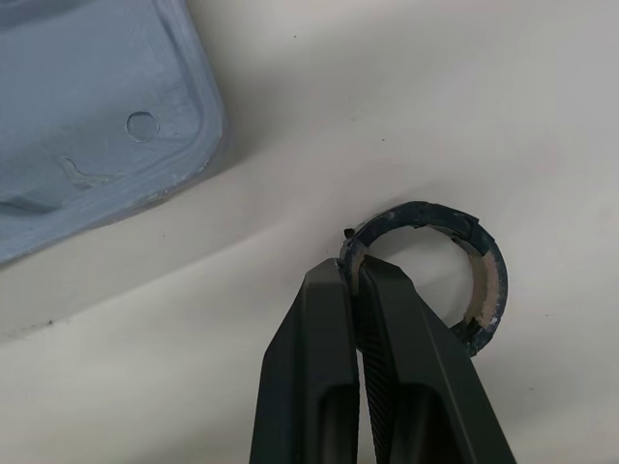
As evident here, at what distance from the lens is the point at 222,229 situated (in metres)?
0.101

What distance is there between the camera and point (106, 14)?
3.78 inches

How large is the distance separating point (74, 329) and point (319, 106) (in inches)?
3.50

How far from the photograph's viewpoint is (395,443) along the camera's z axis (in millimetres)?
64

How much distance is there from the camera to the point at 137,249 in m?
0.102

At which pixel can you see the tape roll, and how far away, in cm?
[488,275], 9.3 cm

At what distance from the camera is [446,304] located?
4.03 inches

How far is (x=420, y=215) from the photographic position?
0.093m

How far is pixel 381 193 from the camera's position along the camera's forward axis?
0.331ft

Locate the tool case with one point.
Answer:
[98, 97]

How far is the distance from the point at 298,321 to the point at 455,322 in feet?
0.172

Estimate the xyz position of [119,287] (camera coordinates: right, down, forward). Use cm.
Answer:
(-5.2, 1.5, 10.2)

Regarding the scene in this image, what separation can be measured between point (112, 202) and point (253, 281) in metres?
0.039

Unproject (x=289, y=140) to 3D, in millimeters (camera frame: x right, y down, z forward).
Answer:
(-6, -24, 100)

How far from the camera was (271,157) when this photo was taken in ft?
0.327
